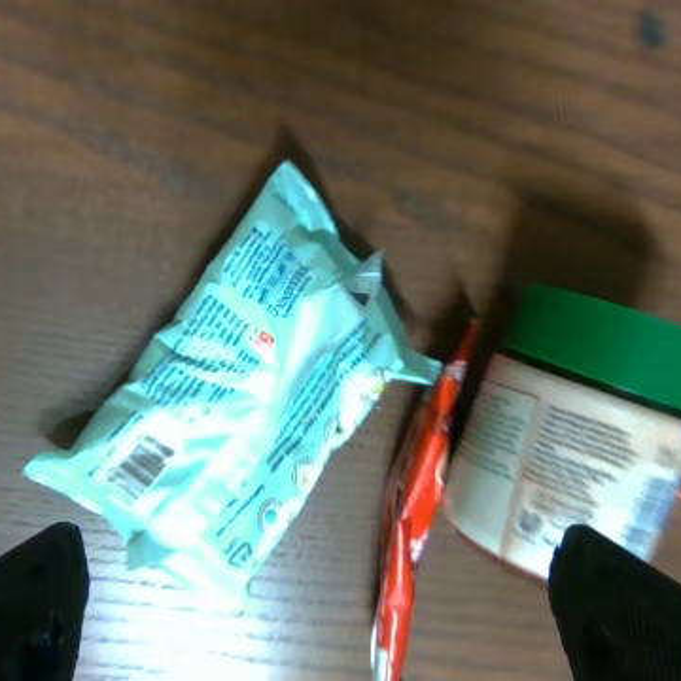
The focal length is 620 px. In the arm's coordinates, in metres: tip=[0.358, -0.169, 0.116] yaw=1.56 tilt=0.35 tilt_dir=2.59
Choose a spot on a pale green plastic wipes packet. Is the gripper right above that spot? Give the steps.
Pale green plastic wipes packet: at (210, 437)
Where the gripper would land: (250, 395)
Offset right in the image ≈ -0.013 m
Offset up in the image ≈ -0.013 m
Image right, in the arm's axes = (cos(yaw), sin(yaw)) = (cos(1.56), sin(1.56)) = (0.011, 1.000)
Image up, in the arm's axes = (-sin(yaw), cos(yaw)) = (-1.000, 0.011)
Move = offset right × image right + offset up × image up = -0.013 × (0.011, 1.000) + (-0.013) × (-1.000, 0.011) = (0.013, -0.013) m
Target = tip + move = (0.358, -0.169) + (0.013, -0.013) = (0.371, -0.182) m
Length of the move = √(0.013² + (-0.013)²) = 0.018 m
Lined up (within 0.02 m)? 0.018 < 0.02, so yes
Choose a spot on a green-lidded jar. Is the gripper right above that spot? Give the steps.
Green-lidded jar: at (602, 375)
Where the gripper would land: (250, 395)
Offset right in the image ≈ 0.094 m
Offset up in the image ≈ 0.013 m
Image right, in the arm's axes = (cos(yaw), sin(yaw)) = (cos(1.56), sin(1.56)) = (0.011, 1.000)
Image up, in the arm's axes = (-sin(yaw), cos(yaw)) = (-1.000, 0.011)
Move = offset right × image right + offset up × image up = 0.094 × (0.011, 1.000) + 0.013 × (-1.000, 0.011) = (-0.012, 0.094) m
Target = tip + move = (0.358, -0.169) + (-0.012, 0.094) = (0.346, -0.075) m
Length of the move = √((-0.012)² + 0.094²) = 0.095 m
Lined up (within 0.02 m)? 0.095 ≥ 0.02, so no
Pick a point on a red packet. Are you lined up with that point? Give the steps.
Red packet: at (417, 475)
Where the gripper would land: (250, 395)
Offset right in the image ≈ 0.056 m
Offset up in the image ≈ -0.029 m
Image right, in the arm's axes = (cos(yaw), sin(yaw)) = (cos(1.56), sin(1.56)) = (0.011, 1.000)
Image up, in the arm's axes = (-sin(yaw), cos(yaw)) = (-1.000, 0.011)
Move = offset right × image right + offset up × image up = 0.056 × (0.011, 1.000) + (-0.029) × (-1.000, 0.011) = (0.030, 0.056) m
Target = tip + move = (0.358, -0.169) + (0.030, 0.056) = (0.388, -0.113) m
Length of the move = √(0.030² + 0.056²) = 0.064 m
Lined up (within 0.02 m)? 0.064 ≥ 0.02, so no
